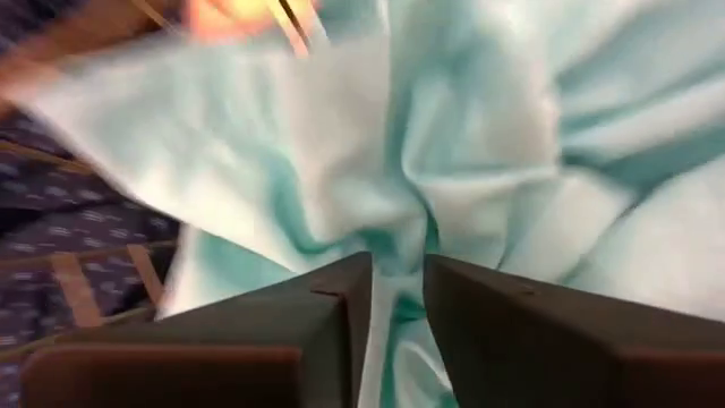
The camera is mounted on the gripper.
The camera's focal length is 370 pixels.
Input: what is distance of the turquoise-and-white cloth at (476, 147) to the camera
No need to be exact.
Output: approximately 4 inches
